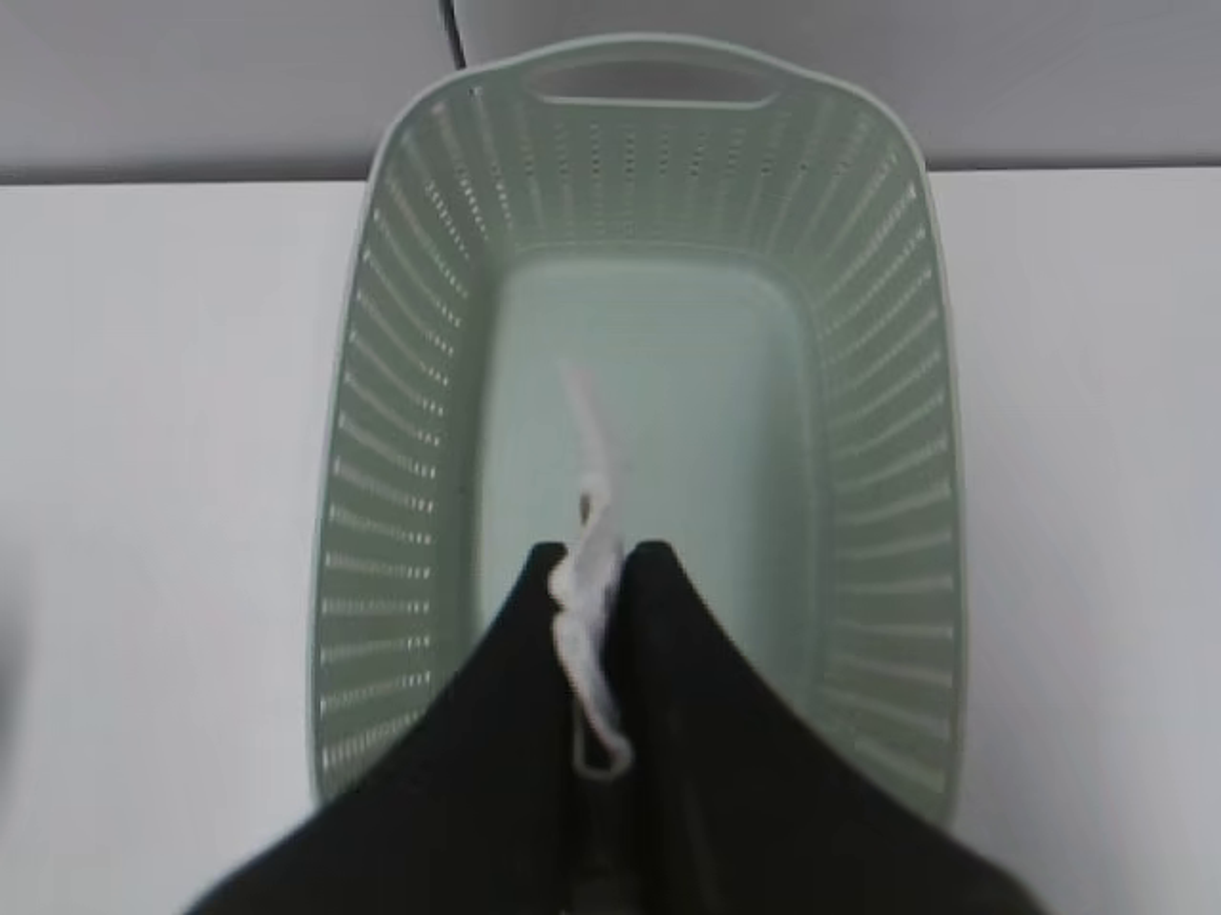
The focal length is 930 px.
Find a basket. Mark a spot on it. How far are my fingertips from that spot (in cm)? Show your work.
Where the fingertips would meet: at (604, 618), depth: about 12.1 cm
Basket: at (392, 477), depth: about 27.9 cm
Ahead = object depth - fingertip depth = 27.9 - 12.1 = 15.8 cm
Right of the fingertips: about -6.5 cm
Down from the fingertips: about -0.9 cm
Total distance = sqrt(ahead^2 + right^2 + down^2) = sqrt(15.8^2 + (-6.5)^2 + (-0.9)^2) = 17.1 cm
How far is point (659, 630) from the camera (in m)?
0.094
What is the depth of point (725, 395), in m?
0.317
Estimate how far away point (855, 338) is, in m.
0.298
